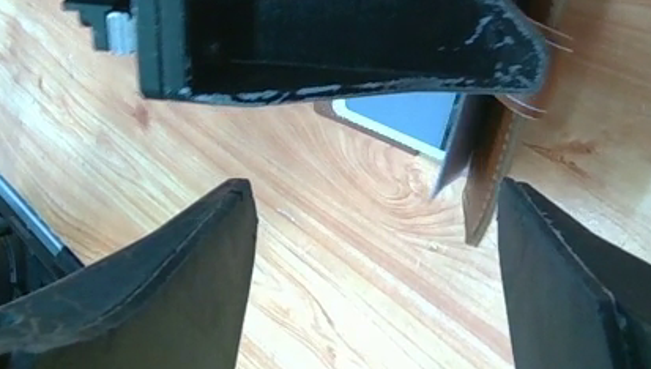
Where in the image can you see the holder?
[489,172]

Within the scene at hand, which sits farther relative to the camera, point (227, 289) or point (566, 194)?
point (566, 194)

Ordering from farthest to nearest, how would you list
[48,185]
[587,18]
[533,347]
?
[48,185], [587,18], [533,347]

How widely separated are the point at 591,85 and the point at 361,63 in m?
0.113

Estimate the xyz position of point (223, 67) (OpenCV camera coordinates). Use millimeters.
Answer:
(-21, -25, 143)

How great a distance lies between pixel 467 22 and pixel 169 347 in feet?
0.297

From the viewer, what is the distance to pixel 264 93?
0.463 ft

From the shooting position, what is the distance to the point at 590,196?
22.8 centimetres

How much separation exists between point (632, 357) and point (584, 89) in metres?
0.175

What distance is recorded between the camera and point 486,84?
15.1cm

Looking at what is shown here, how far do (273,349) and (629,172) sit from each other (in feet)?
0.637

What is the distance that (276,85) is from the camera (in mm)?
143

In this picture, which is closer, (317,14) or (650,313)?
(650,313)

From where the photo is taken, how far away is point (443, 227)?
0.883 feet

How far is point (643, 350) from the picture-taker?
0.065 m

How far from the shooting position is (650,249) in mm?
215

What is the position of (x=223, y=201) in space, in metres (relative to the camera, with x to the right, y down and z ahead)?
(-0.019, 0.003, 0.130)

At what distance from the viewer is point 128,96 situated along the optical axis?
16.44 inches
